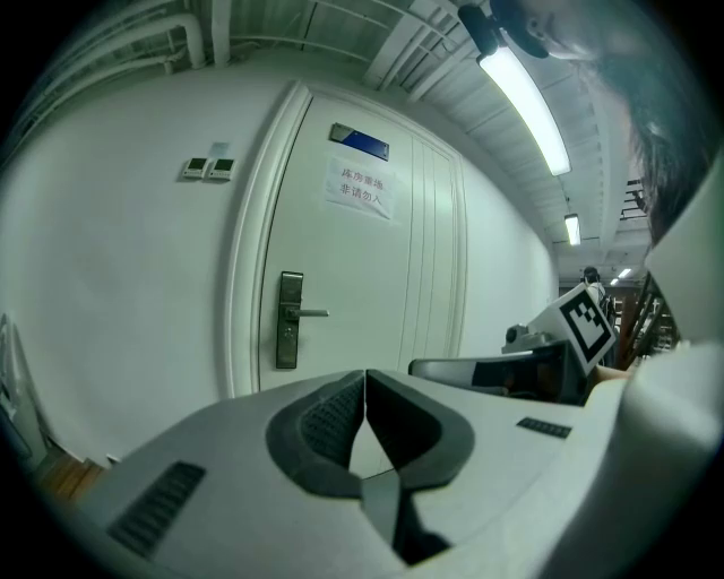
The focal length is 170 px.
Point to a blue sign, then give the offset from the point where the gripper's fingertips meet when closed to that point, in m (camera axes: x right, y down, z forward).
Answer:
(359,140), offset (-0.023, -0.726, 0.522)

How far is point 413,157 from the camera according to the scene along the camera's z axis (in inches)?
30.16

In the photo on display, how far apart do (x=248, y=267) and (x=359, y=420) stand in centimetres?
54.1

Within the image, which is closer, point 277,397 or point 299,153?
point 277,397

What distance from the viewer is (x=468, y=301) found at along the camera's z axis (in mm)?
906

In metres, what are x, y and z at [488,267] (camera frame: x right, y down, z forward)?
(0.867, -0.146, 1.020)

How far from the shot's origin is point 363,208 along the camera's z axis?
646 mm

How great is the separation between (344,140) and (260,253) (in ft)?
1.958

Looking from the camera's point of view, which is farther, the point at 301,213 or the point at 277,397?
the point at 301,213

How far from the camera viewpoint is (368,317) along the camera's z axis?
2.168 ft

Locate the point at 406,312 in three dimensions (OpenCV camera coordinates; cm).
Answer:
(19.6, 10.7, 73.8)

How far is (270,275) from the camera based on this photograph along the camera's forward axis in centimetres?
51.5

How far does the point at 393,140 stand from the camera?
0.713m

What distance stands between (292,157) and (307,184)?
134 mm

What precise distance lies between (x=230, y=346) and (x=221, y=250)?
30.5cm

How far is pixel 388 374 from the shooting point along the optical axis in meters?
0.096

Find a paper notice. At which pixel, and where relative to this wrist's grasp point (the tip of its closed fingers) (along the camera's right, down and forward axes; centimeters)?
[359, 187], offset (-2.1, -46.9, 52.8)

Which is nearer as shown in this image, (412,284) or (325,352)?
(325,352)

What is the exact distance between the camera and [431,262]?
800 millimetres
